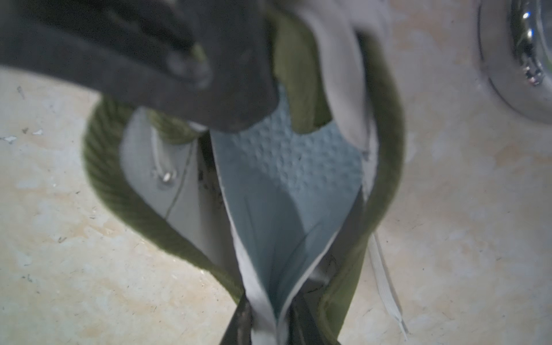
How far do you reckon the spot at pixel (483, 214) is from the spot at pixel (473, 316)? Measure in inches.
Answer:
Approximately 3.7 inches.
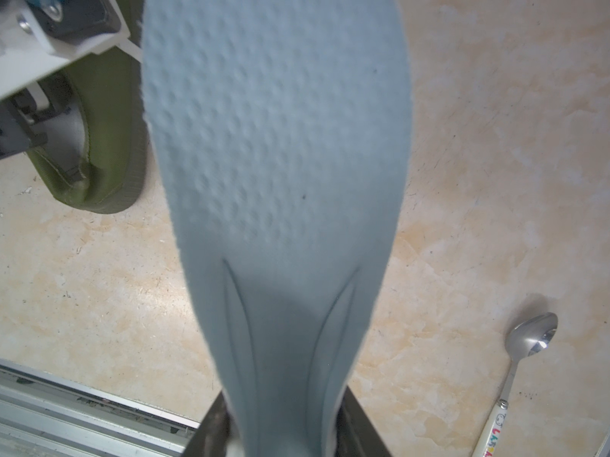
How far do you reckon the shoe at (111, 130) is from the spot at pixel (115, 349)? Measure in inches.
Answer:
Approximately 8.7 inches.
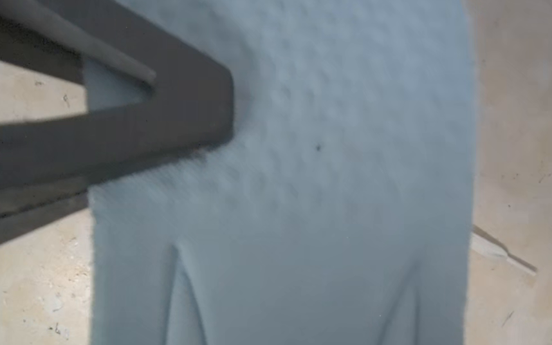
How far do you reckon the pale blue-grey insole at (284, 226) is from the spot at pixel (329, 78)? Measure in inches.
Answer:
Approximately 1.1 inches.
